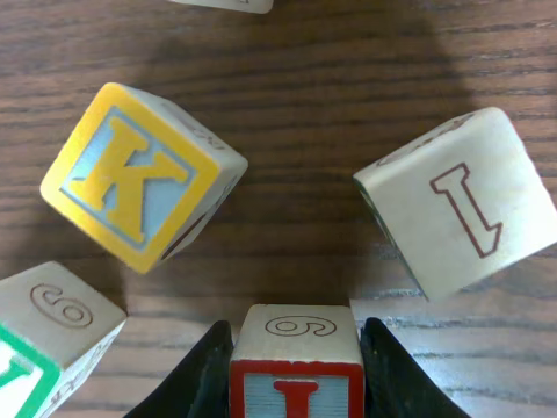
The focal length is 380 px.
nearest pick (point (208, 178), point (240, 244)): Point (208, 178).
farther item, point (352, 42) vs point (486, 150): Point (352, 42).
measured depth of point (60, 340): 3.7 in.
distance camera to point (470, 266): 2.9 in.
